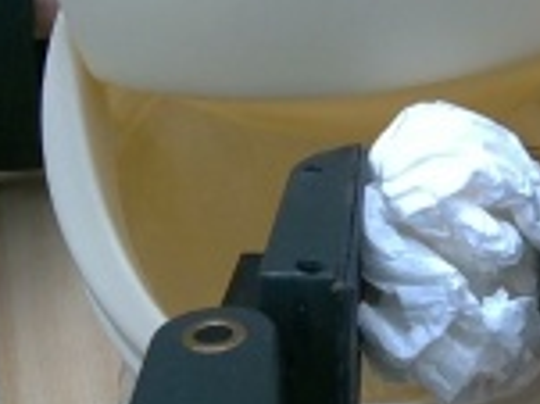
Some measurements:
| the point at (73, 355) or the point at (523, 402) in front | the point at (523, 402) |
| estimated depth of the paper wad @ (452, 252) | 89 millimeters |
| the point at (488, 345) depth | 89 millimeters |
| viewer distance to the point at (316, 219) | 85 millimeters |
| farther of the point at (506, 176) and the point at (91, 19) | the point at (91, 19) |
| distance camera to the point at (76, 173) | 136 millimeters |
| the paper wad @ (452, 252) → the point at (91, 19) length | 65 millimeters |
